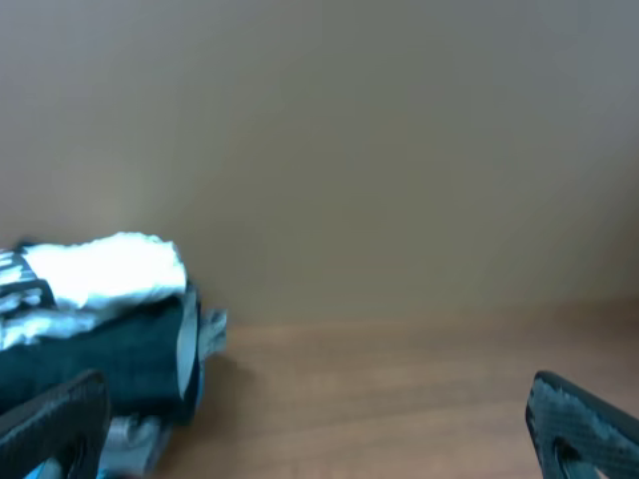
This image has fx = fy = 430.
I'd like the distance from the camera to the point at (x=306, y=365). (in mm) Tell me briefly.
584 millimetres, roughly.

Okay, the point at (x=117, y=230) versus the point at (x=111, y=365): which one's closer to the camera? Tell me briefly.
The point at (x=111, y=365), it seems.

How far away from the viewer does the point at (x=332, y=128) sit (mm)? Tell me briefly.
578 millimetres.

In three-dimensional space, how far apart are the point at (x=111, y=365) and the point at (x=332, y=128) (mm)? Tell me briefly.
Just about 387 millimetres.

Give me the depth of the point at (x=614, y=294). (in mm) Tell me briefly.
Its depth is about 824 millimetres.

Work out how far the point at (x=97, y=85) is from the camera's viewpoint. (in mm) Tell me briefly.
Approximately 498 millimetres.

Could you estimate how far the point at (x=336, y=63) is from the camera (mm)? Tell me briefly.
It's 542 millimetres away.

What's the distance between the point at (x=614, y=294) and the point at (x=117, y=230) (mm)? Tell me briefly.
approx 882 millimetres

